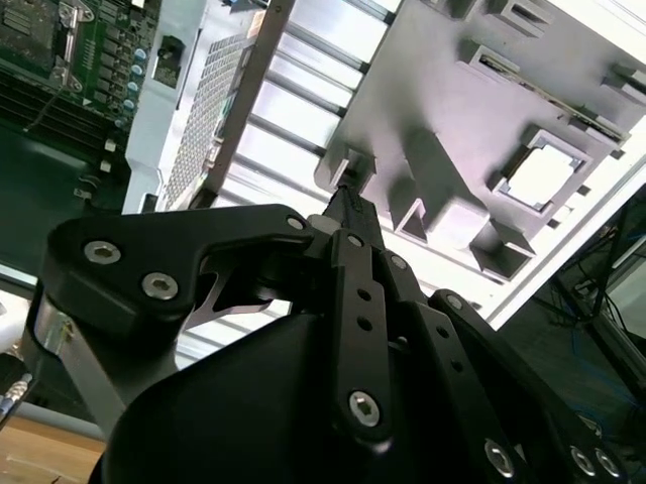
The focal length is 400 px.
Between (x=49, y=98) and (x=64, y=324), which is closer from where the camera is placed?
(x=64, y=324)

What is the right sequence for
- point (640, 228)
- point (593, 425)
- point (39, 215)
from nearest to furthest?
point (39, 215) → point (640, 228) → point (593, 425)

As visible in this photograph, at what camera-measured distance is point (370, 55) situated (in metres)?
0.315

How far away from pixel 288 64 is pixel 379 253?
0.244 meters

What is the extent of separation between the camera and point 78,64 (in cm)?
30.7

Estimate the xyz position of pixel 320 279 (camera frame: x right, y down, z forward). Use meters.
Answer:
(0.000, 0.012, 0.113)

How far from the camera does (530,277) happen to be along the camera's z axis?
420 mm

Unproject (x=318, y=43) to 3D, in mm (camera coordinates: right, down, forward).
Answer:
(-3, -153, 312)

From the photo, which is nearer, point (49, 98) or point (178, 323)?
point (178, 323)

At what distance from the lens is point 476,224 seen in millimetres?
225

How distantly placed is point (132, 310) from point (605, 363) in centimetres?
202.7

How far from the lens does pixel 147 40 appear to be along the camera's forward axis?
29.7 cm

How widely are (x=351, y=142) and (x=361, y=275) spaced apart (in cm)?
25.9

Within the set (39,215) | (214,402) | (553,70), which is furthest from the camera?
(553,70)

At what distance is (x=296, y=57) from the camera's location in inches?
12.53

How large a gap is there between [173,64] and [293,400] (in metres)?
0.150

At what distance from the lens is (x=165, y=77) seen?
168mm

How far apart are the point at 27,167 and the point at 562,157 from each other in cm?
43.8

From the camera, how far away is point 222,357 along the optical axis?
72mm

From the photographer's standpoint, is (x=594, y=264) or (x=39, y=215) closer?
(x=39, y=215)

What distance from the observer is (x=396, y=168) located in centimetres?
35.7

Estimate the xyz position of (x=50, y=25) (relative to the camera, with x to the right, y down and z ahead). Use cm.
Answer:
(-20.1, -15.8, 29.3)

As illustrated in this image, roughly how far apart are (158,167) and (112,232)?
0.118 m
